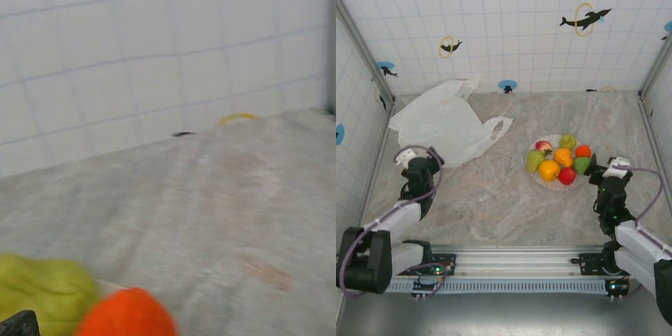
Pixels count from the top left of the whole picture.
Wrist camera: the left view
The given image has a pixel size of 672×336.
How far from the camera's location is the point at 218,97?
56.7cm

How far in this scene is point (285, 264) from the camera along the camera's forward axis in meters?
0.30

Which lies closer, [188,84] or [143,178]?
[143,178]

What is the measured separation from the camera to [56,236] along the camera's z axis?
1.327ft

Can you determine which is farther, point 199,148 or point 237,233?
point 199,148

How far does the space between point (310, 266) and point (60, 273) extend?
190 mm

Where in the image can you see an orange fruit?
[128,332]

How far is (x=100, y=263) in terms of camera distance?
1.154 ft

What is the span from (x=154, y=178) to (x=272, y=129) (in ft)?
0.59

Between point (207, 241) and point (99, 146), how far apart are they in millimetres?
288

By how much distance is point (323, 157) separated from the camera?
430 millimetres

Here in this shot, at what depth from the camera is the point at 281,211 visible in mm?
360

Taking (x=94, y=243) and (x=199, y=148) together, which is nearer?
(x=94, y=243)

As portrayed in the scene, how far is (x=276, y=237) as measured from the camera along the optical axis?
330 mm

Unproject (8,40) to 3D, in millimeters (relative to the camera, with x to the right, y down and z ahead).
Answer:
(-195, -156, 503)

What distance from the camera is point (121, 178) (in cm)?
48.4

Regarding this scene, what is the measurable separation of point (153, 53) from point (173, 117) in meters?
0.10

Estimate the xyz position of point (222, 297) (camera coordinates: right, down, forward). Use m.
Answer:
(0.042, 0.100, 0.285)
